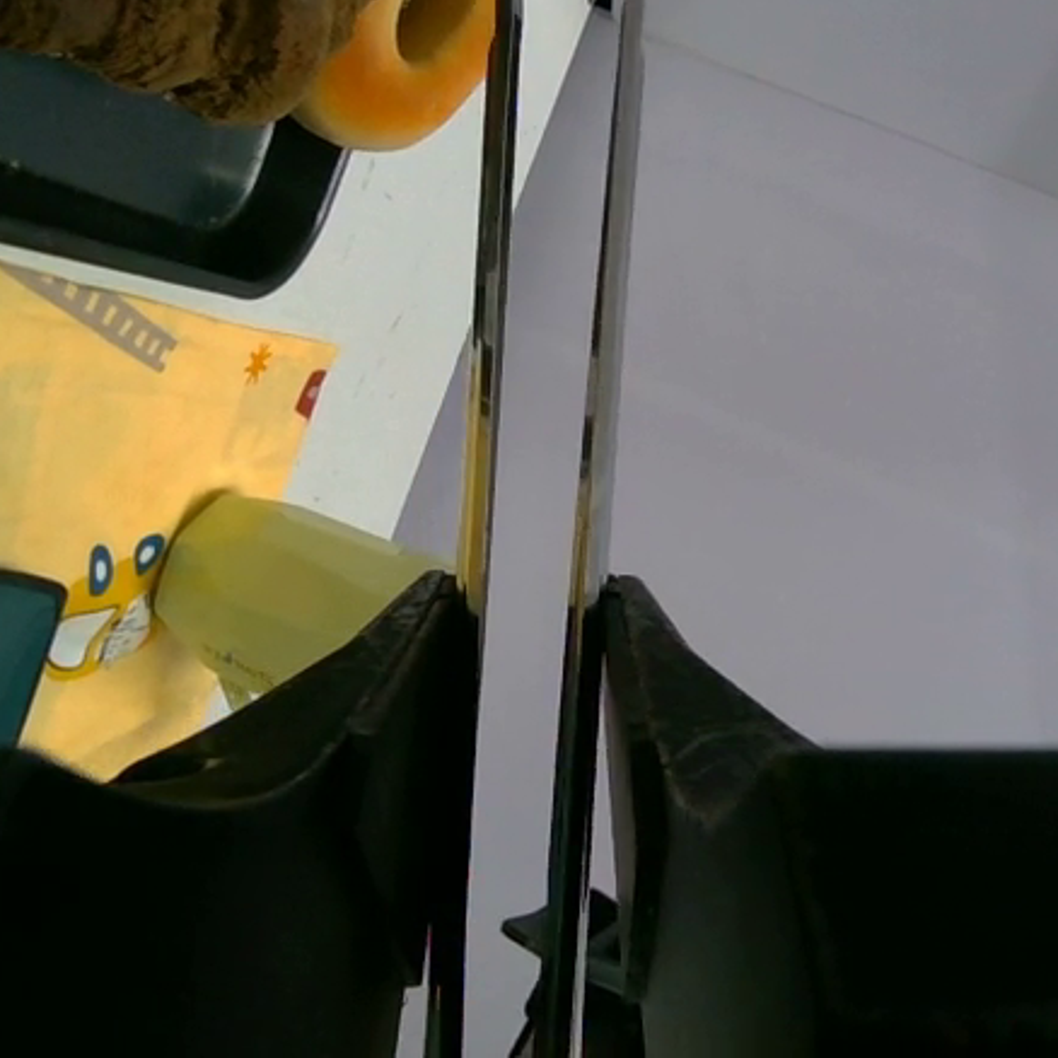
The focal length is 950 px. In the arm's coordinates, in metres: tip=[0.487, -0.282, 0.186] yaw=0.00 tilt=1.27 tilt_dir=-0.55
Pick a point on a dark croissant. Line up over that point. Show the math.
Dark croissant: at (204, 1)
Going straight down, the gripper lands: left of the image
Offset right in the image ~ 0.094 m
Offset up in the image ~ -0.029 m
Image right, in the arm's axes = (cos(yaw), sin(yaw)) = (cos(0.00), sin(0.00)) = (1.000, 0.000)
Image up, in the arm's axes = (-sin(yaw), cos(yaw)) = (0.000, 1.000)
Move = offset right * image right + offset up * image up = 0.094 * (1.000, 0.000) + (-0.029) * (0.000, 1.000) = (0.094, -0.029) m
Target = tip + move = (0.487, -0.282) + (0.094, -0.029) = (0.581, -0.311) m
Distance to move = sqrt(0.094**2 + (-0.029)**2) = 0.098 m
Already lined up (within 0.02 m)? 0.098 >= 0.02, so no
